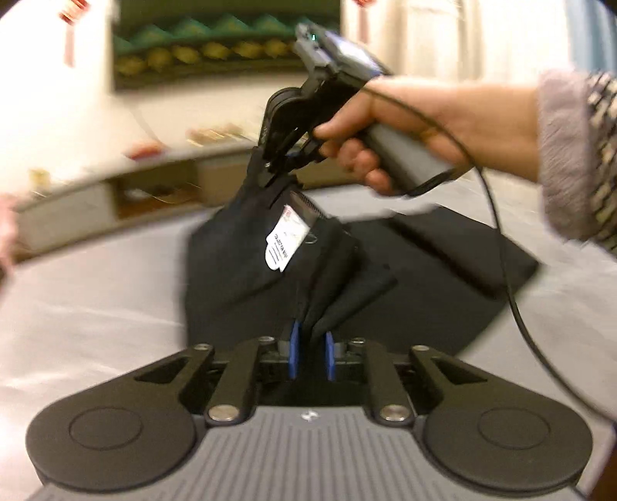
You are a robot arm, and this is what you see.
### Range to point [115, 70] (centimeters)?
Around 105.7 centimeters

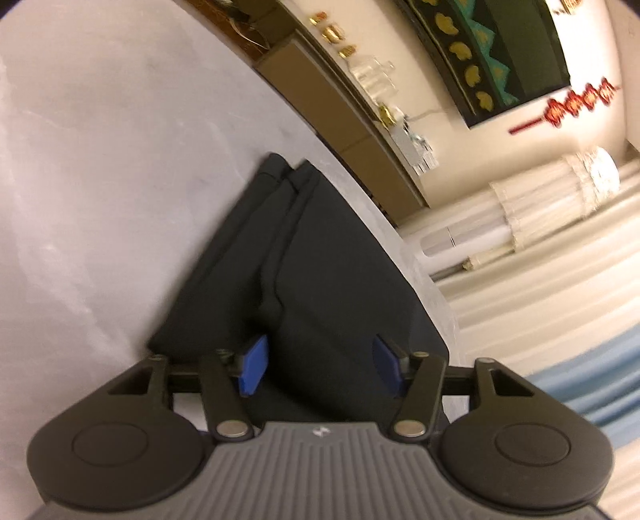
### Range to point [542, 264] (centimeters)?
Around 167.5 centimeters

